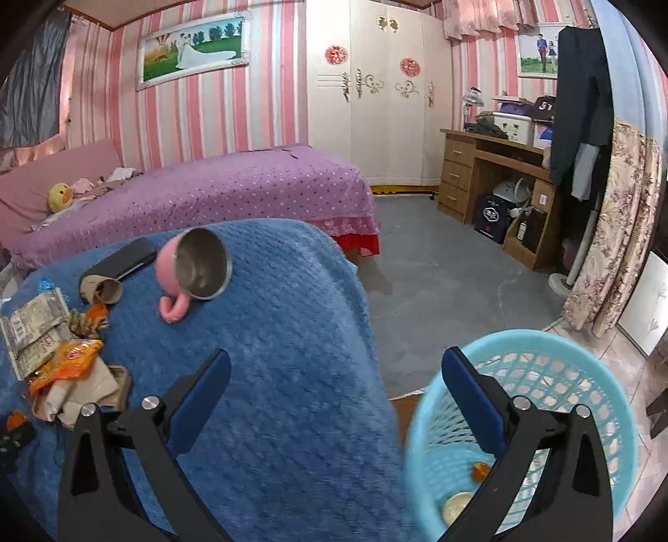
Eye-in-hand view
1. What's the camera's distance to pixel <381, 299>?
roughly 3.5 ft
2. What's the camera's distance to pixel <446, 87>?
roughly 6.6 ft
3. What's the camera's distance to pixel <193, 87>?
roughly 6.2 ft
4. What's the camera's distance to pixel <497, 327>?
roughly 2.9 ft
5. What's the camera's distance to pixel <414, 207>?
roughly 7.2 ft
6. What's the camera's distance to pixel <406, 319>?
roughly 3.2 ft
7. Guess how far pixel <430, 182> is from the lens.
roughly 8.4 ft
